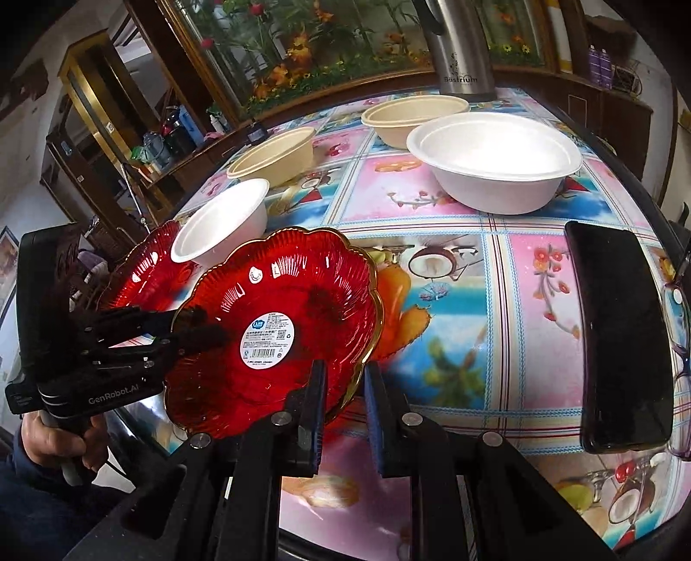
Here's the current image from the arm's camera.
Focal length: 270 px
Question: how far between the surface at (279, 447) and the surface at (562, 376)
Answer: 14.2 cm

Question: Depth to the surface at (303, 80), please.
Answer: 104.6 cm

Question: Between the surface at (253, 325) and the surface at (317, 224), how much farther out is the latter?
Answer: 6.7 cm

Question: Identify whichever of the surface at (272, 317) and the surface at (562, 376) lies farther from the camera.
Answer: the surface at (272, 317)

